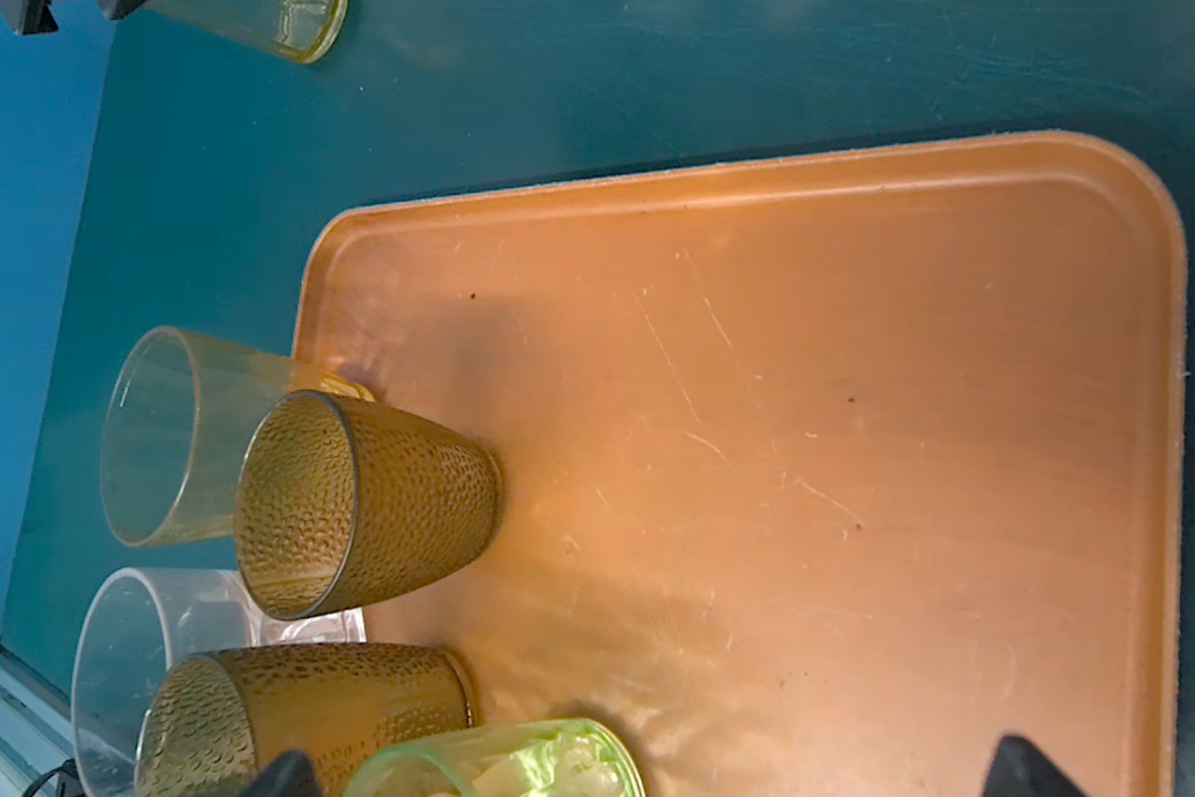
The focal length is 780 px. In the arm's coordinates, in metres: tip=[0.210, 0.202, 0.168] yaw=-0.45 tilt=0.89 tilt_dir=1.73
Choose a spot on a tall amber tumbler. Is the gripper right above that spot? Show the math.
Tall amber tumbler: pixel (368, 508)
Where the gripper would land: (946, 644)
Offset right in the image ≈ -0.158 m
Offset up in the image ≈ 0.037 m
Image right, in the arm's axes = (cos(yaw), sin(yaw)) = (cos(-0.45), sin(-0.45)) = (0.900, -0.435)
Image up, in the arm's axes = (-sin(yaw), cos(yaw)) = (0.435, 0.900)
Move = offset right · image right + offset up · image up = -0.158 · (0.900, -0.435) + 0.037 · (0.435, 0.900) = (-0.126, 0.102) m
Goal = tip + move = (0.210, 0.202) + (-0.126, 0.102) = (0.084, 0.304) m
Distance to move = √((-0.126)² + 0.102²) = 0.162 m
Lined up (within 0.02 m)? 0.162 ≥ 0.02, so no
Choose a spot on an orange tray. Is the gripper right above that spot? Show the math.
Orange tray: pixel (814, 383)
Where the gripper would land: (946, 644)
Offset right in the image ≈ -0.034 m
Offset up in the image ≈ 0.073 m
Image right, in the arm's axes = (cos(yaw), sin(yaw)) = (cos(-0.45), sin(-0.45)) = (0.900, -0.435)
Image up, in the arm's axes = (-sin(yaw), cos(yaw)) = (0.435, 0.900)
Move = offset right · image right + offset up · image up = -0.034 · (0.900, -0.435) + 0.073 · (0.435, 0.900) = (0.001, 0.080) m
Goal = tip + move = (0.210, 0.202) + (0.001, 0.080) = (0.211, 0.282) m
Distance to move = √(0.001² + 0.080²) = 0.080 m
Lined up (within 0.02 m)? 0.080 ≥ 0.02, so no
